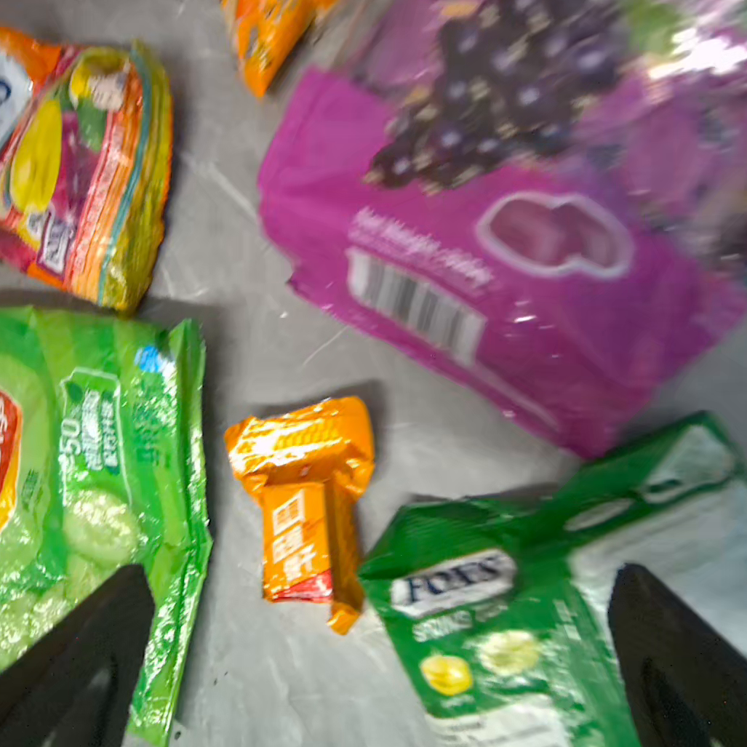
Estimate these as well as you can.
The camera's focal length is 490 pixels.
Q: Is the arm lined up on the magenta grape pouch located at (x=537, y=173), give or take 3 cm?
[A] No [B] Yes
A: [A]
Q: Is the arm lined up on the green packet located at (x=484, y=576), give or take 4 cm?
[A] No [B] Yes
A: [A]
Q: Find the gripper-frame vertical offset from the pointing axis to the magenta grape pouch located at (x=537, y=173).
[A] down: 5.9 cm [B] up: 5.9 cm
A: [B]
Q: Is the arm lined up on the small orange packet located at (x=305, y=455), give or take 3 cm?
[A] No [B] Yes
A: [A]
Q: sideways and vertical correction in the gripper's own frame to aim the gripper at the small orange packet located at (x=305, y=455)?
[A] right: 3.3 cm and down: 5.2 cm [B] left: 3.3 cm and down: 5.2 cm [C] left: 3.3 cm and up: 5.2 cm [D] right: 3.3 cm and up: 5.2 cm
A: [B]
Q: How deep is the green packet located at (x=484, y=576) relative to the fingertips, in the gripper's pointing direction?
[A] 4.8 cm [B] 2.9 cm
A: [A]
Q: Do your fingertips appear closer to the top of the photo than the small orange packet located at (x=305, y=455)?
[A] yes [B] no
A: [B]
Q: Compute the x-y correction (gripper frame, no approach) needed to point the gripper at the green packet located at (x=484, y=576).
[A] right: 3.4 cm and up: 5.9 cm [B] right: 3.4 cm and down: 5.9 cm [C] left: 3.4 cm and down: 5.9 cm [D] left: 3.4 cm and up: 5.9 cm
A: [B]
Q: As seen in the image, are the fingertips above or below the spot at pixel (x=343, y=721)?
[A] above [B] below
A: [A]
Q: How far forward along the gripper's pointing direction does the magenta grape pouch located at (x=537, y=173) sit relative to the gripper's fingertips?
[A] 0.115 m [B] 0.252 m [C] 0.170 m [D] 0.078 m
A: [D]
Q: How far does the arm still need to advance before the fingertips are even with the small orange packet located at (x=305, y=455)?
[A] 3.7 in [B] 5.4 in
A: [A]
